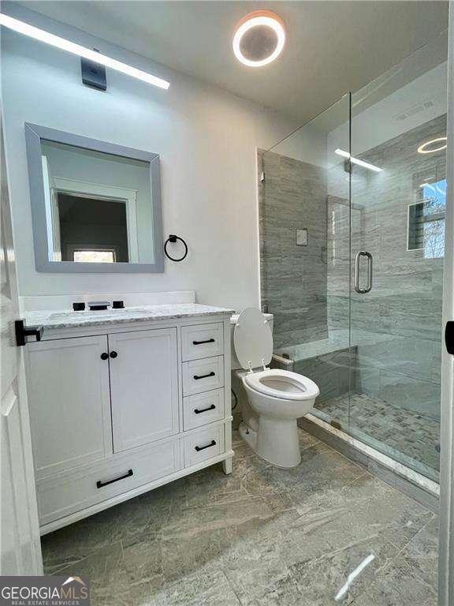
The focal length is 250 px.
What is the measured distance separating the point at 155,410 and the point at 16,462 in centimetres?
68

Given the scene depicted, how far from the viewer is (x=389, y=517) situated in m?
1.19

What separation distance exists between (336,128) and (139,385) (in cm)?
258

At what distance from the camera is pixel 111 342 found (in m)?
1.12

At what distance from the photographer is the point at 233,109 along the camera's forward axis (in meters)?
2.00

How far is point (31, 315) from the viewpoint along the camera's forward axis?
1.30 meters

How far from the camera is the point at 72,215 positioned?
147 centimetres

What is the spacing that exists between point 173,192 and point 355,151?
5.39ft

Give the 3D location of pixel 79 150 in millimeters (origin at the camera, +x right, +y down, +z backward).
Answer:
(-863, -891, -1482)

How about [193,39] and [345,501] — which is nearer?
[345,501]

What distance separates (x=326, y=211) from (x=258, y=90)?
1127 mm

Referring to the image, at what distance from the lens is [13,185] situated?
1.34m

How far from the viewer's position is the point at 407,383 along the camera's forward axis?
204 centimetres

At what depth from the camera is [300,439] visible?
1.82 m

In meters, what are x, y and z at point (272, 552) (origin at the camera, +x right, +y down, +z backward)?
(0.19, 1.03, -1.05)

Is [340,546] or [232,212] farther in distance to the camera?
[232,212]

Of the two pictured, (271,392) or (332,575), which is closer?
(332,575)

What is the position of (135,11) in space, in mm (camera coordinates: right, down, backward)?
(-488, -1561, -1360)

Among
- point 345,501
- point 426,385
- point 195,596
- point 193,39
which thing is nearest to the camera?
point 195,596

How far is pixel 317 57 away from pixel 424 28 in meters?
0.61

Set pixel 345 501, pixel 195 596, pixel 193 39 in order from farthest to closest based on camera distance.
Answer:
pixel 193 39
pixel 345 501
pixel 195 596

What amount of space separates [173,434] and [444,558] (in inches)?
41.3

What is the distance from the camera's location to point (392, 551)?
1.05 meters
